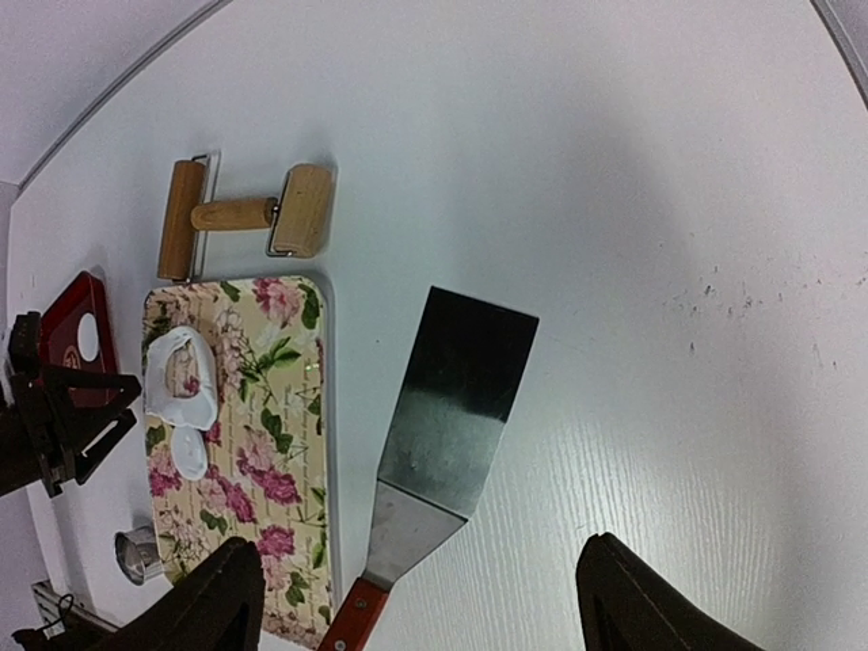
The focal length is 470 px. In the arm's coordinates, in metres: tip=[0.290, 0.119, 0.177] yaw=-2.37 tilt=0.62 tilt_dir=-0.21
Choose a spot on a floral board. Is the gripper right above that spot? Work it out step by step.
Floral board: pixel (261, 494)
Going straight down, the gripper lands at: (543, 427)
Gap right in the picture ≈ -0.213 m
Gap up in the picture ≈ -0.068 m
Picture right, in the arm's axes = (cos(yaw), sin(yaw)) = (cos(-2.37), sin(-2.37)) = (-0.717, -0.697)
Picture up, in the arm's axes = (-sin(yaw), cos(yaw)) = (0.697, -0.717)
Move = gap right × picture right + gap up × picture up = -0.213 × (-0.717, -0.697) + (-0.068) × (0.697, -0.717) = (0.105, 0.197) m
Goal = tip + move = (0.290, 0.119) + (0.105, 0.197) = (0.395, 0.316) m
Distance to move = √(0.105² + 0.197²) = 0.223 m
Lined up (within 0.02 m)? 0.223 ≥ 0.02, so no
